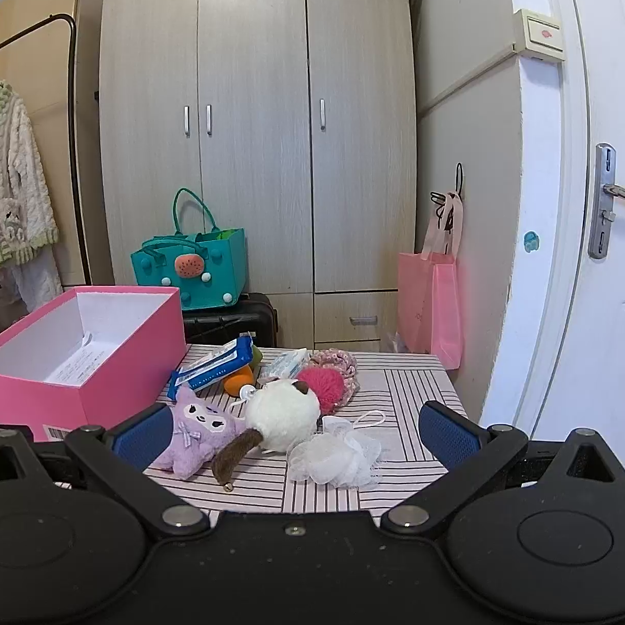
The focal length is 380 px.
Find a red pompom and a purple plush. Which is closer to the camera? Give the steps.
Red pompom: pixel (325, 381), depth ≈ 44.7 cm
Purple plush: pixel (202, 430), depth ≈ 37.6 cm
Comparison: 37.6 < 44.7
Closer: purple plush
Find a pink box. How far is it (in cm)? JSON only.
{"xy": [48, 356], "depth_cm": 51.2}
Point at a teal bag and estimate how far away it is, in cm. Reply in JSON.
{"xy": [205, 266], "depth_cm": 106.2}
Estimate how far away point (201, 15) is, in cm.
92.3
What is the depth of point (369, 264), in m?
1.284
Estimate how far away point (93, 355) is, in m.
0.581
